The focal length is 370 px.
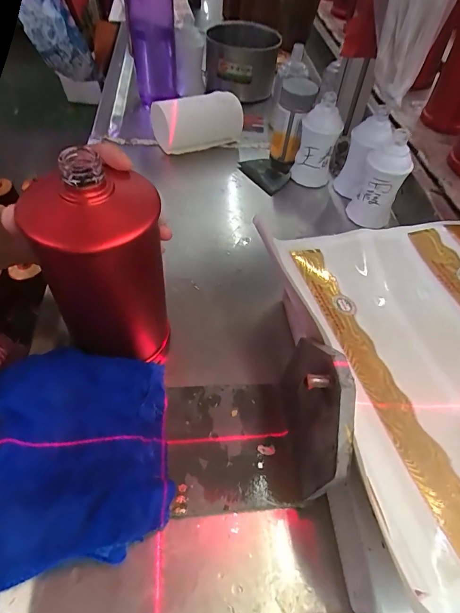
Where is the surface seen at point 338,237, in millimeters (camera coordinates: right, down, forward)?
(112, -71, 384)

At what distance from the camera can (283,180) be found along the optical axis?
0.56 m

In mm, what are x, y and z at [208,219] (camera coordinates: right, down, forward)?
(-29, -119, 509)

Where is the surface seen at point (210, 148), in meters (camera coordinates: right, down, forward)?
(-0.031, -0.250, 0.587)

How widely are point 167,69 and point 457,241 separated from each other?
53.3cm

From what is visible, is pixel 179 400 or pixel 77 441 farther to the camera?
pixel 179 400

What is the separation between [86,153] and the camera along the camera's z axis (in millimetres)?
225

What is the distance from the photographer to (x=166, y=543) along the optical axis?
0.883 feet

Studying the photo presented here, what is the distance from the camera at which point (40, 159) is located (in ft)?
6.63

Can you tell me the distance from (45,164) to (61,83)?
416 mm

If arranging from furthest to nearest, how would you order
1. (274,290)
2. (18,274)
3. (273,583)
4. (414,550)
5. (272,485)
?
(18,274)
(274,290)
(272,485)
(273,583)
(414,550)

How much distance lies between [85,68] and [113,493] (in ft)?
4.66

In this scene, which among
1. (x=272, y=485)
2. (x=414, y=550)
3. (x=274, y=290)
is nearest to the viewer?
(x=414, y=550)

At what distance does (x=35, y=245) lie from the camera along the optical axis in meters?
0.25

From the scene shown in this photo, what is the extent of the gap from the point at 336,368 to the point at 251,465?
0.418 feet

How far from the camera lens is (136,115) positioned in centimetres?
71.2

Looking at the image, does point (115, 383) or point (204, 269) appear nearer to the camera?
point (115, 383)

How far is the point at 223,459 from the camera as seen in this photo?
11.66 inches

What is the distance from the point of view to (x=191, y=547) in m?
0.27

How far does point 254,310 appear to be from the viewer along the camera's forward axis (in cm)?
42.1

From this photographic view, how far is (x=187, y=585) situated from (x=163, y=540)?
3.3 centimetres

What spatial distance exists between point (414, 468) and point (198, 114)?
0.56 m

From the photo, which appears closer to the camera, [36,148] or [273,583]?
[273,583]
